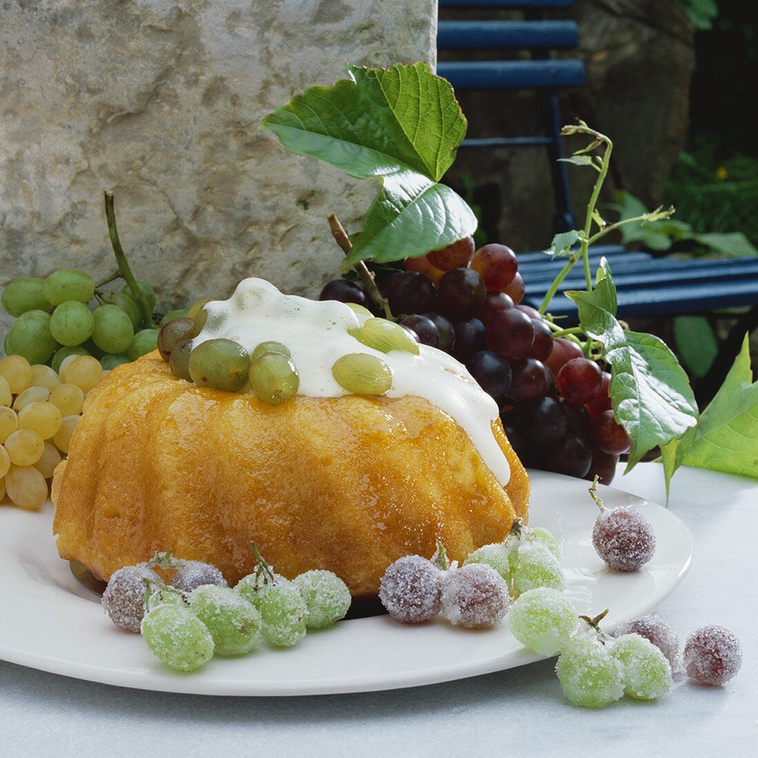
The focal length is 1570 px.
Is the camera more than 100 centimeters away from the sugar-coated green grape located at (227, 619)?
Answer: no
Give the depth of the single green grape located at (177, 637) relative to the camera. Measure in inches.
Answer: 18.9 inches
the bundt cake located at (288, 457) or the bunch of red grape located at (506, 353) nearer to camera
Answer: the bundt cake
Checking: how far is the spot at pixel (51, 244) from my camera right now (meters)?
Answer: 0.732 meters
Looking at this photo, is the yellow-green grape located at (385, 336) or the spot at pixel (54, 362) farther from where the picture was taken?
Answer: the spot at pixel (54, 362)
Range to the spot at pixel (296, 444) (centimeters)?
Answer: 55.4 centimeters
